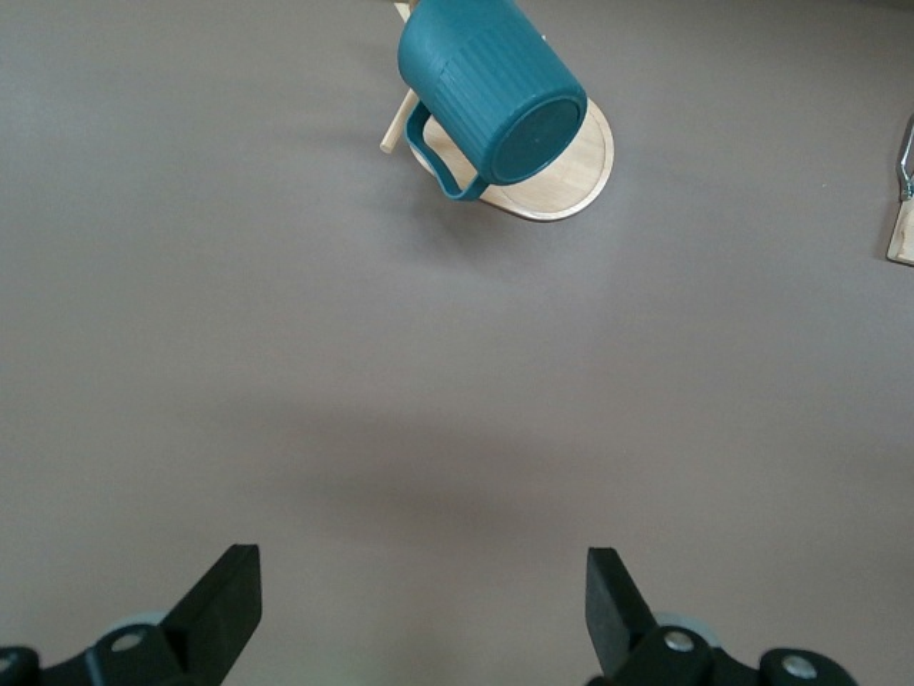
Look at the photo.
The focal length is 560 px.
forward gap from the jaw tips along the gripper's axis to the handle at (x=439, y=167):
23.2 centimetres
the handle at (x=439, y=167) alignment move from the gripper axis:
left by 0.6 centimetres, up by 16.7 centimetres
